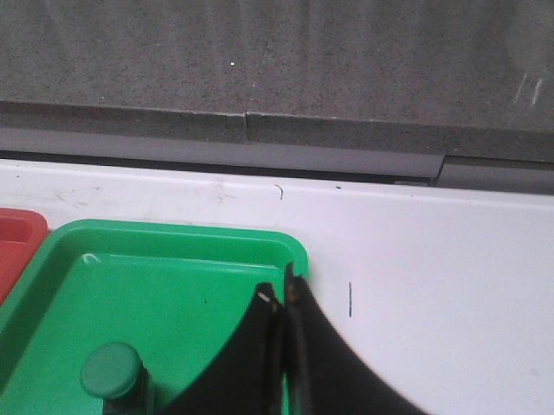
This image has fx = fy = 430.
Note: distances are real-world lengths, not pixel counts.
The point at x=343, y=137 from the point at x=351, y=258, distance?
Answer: 13 centimeters
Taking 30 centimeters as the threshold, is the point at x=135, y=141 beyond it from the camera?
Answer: Yes
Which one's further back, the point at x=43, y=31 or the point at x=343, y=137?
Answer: The point at x=43, y=31
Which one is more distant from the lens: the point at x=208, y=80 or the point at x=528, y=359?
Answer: The point at x=208, y=80
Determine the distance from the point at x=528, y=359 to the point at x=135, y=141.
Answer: 46 centimeters
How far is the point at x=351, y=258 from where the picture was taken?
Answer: 44 centimeters
